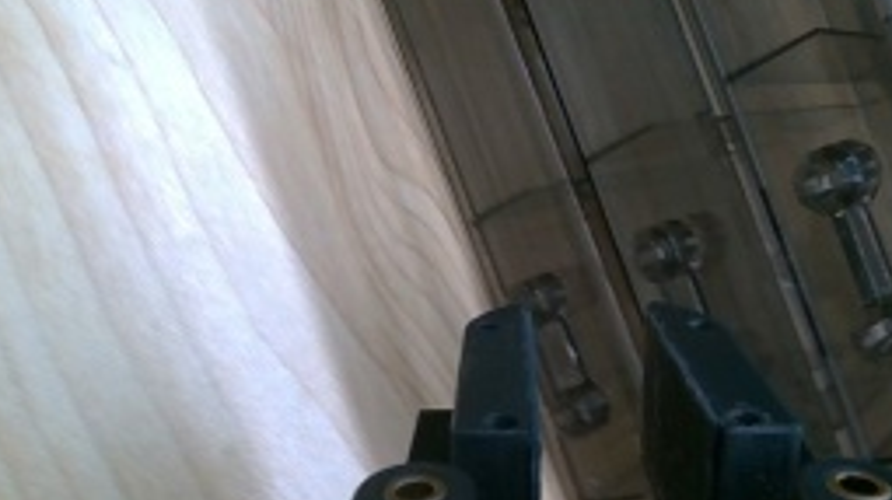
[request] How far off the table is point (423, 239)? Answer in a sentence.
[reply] It's 0.0 cm up.
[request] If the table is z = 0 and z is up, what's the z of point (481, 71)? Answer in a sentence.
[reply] Its height is 2.2 cm.
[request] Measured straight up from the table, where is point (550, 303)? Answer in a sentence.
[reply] It's 2.2 cm up.
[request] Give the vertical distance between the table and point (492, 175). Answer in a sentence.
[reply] Its height is 1.5 cm.
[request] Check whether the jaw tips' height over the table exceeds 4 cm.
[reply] Yes.
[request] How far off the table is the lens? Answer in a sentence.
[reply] The camera is at 13.3 cm.
